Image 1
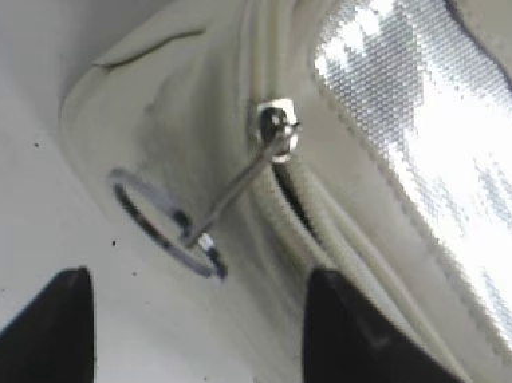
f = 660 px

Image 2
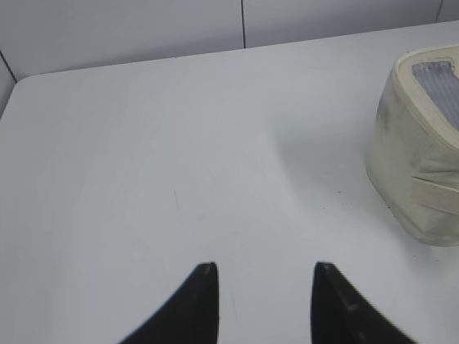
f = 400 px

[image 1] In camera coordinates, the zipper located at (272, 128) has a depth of 12.1 centimeters.
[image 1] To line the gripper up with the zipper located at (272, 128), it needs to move 1.3 centimeters to the right.
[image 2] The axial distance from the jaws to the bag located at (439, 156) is 23.4 centimeters.
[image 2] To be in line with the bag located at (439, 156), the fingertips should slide 15.4 centimeters to the right.
